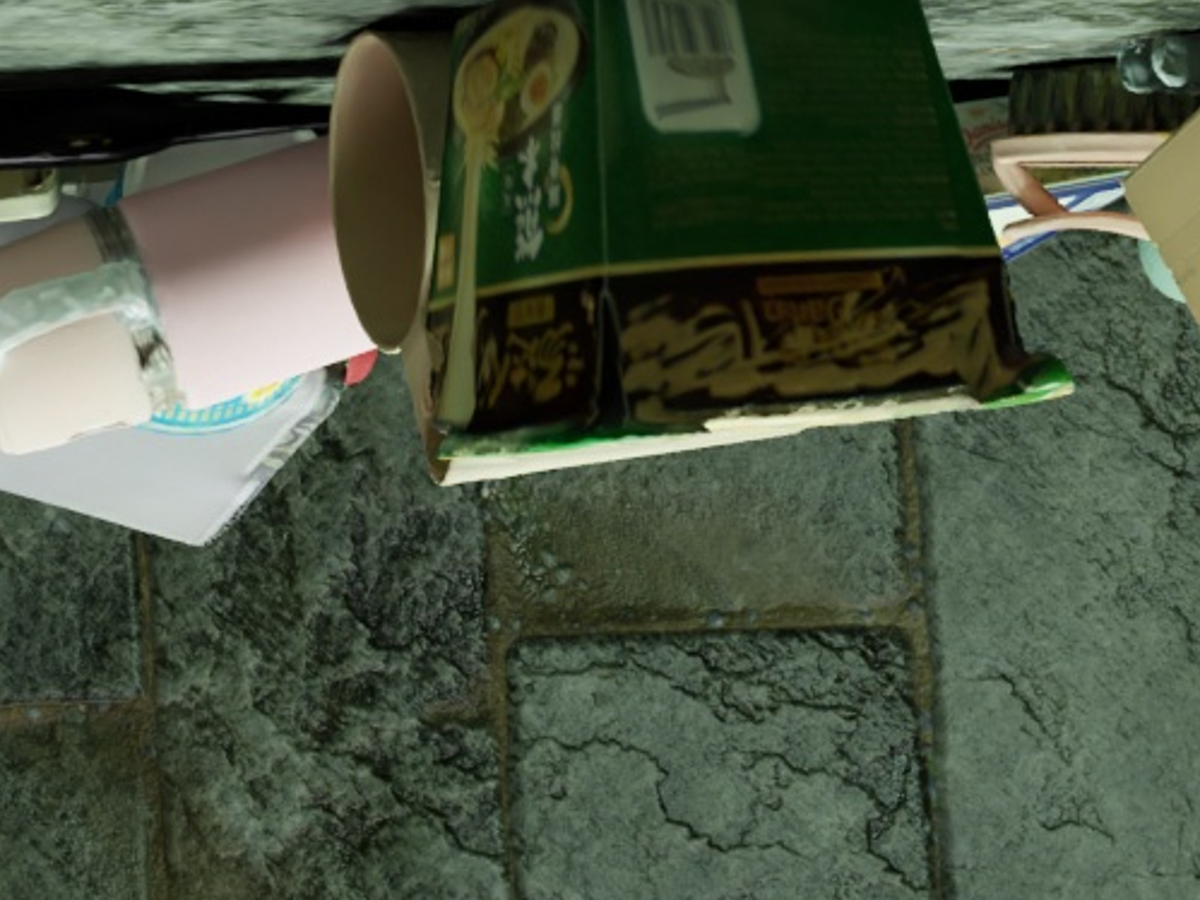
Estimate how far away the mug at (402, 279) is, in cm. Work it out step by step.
Edge pixels: (359, 34), (718, 447)
Actual size ≈ 14.4 cm
Apparent size = √((718 − 359)² + (447 − 34)²) = 547 px
Focal length ≈ 2210 px
Distance from the camera = focal length × actual size / apparent size = 2210 × 14.4 / 547 = 58.2 cm
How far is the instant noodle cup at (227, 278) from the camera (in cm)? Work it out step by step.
Edge pixels: (208, 172), (268, 385)
Actual size ≈ 10.4 cm
Apparent size = √((268 − 208)² + (385 − 172)²) = 221 px
Distance from the camera = focal length × actual size / apparent size = 2210 × 10.4 / 221 = 104.0 cm
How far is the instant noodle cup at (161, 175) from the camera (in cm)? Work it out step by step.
Edge pixels: (212, 138), (210, 435)
Actual size ≈ 10.0 cm
Apparent size = √((212 − 210)² + (435 − 138)²) = 297 px
Distance from the camera = focal length × actual size / apparent size = 2210 × 10.0 / 297 = 74.4 cm
